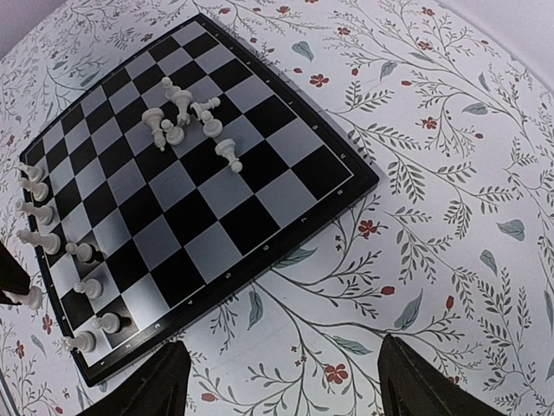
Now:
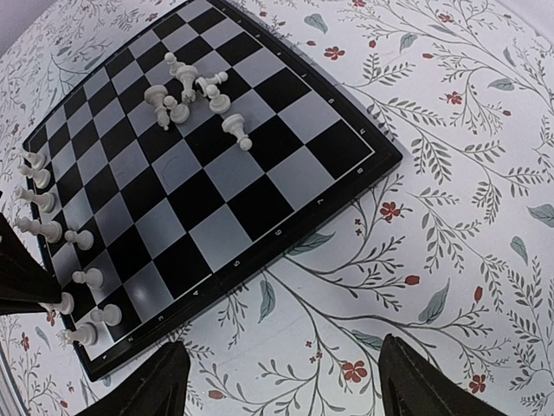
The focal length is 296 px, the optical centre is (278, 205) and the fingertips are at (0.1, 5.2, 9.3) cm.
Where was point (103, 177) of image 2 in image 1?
[101, 193]
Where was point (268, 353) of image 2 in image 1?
[257, 357]
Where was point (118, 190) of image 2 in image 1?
[116, 206]
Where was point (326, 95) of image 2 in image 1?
[311, 122]
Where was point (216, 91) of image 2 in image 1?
[210, 117]
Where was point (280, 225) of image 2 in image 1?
[268, 241]
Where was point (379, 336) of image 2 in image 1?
[358, 341]
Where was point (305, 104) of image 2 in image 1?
[291, 130]
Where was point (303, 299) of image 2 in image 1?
[288, 308]
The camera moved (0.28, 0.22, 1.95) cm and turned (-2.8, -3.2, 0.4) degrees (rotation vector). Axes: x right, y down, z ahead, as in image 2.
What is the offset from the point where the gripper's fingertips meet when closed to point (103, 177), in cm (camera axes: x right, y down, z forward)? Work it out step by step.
Same point in image 1: (101, 193)
Lens distortion: large, but it mostly cancels out here
Without the rotation = (101, 193) rotated by (2.8, 3.2, -0.4) degrees = (122, 180)
Parallax in x = 122 - 103 = 19 px
Pixels from centre = 122 - 278 = -156 px
Depth = (focal length × move right - pixels from centre × move ahead) / parallax = (296 × 0.28 - (-156) × 1.95) / 19 = (82.88 - (-304.2)) / 19 = 387.08 / 19 = 20.4 cm
Right of the camera ≈ -13.8 cm
Down from the camera ≈ -2.3 cm
Offset = (right, down, depth) - fingertips = (-13.8, -2.3, 20.4) - (0.1, 5.2, 9.3) = (-13.9, -7.5, 11.1) cm
Is that point where the fingertips would close? no
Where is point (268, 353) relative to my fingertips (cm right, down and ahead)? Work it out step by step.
Same point in image 1: (257, 357)
Lens distortion: too large to triangulate
Estimated depth ≈ 17.4 cm
Right of the camera ≈ -0.6 cm
Down from the camera ≈ 9.4 cm
Offset = (right, down, depth) - fingertips = (-0.6, 9.4, 17.4) - (0.1, 5.2, 9.3) = (-0.7, 4.2, 8.1) cm
Is that point where the fingertips would close? no
